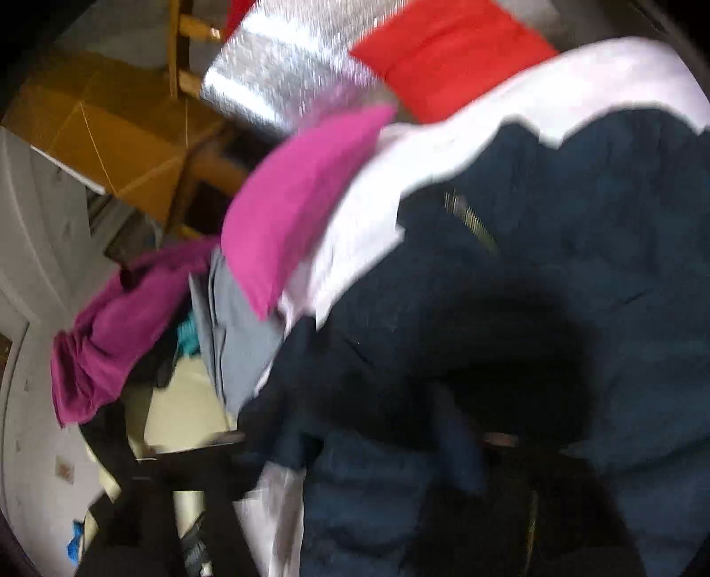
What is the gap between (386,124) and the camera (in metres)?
0.34

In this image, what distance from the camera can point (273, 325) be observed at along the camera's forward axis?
0.56 meters

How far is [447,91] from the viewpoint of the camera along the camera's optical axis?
39.5 cm

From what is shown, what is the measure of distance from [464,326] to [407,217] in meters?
0.14

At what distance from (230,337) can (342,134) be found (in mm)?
491

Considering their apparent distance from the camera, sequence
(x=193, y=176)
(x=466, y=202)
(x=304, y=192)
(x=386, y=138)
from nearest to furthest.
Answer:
(x=466, y=202) < (x=304, y=192) < (x=386, y=138) < (x=193, y=176)

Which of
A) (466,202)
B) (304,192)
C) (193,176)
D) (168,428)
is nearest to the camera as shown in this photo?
(466,202)

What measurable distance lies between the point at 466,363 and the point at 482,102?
45.5 cm

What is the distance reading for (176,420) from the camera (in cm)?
54.8

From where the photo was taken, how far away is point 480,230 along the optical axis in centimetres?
20.8

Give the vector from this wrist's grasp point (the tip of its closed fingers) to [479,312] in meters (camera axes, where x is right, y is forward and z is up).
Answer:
(0.091, 0.066, 0.036)

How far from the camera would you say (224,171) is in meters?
0.67

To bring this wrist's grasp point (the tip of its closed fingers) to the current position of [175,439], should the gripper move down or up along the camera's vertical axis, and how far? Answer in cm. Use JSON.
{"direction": "down", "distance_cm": 28.9}

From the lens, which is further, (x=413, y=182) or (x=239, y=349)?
(x=239, y=349)

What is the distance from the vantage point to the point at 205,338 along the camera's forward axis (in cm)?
60.1

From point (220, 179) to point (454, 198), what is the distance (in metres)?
0.74

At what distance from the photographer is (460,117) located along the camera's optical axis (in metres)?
0.37

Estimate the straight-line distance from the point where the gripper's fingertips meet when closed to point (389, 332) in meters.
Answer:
0.14

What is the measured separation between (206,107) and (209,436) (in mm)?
1066

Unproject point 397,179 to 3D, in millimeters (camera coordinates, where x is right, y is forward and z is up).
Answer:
(60, 385, 205)

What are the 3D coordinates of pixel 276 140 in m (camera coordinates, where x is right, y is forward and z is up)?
(-0.278, 0.756, 0.572)

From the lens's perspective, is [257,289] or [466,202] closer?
[466,202]

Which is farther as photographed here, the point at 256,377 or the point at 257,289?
the point at 256,377

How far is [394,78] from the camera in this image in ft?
1.53

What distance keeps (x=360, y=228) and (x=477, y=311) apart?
0.28m

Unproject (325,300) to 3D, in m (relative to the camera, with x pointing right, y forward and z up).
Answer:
(-0.060, 0.484, 0.020)

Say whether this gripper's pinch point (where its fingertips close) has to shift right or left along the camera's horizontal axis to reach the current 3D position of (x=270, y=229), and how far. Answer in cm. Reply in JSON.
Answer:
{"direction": "left", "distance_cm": 13.6}
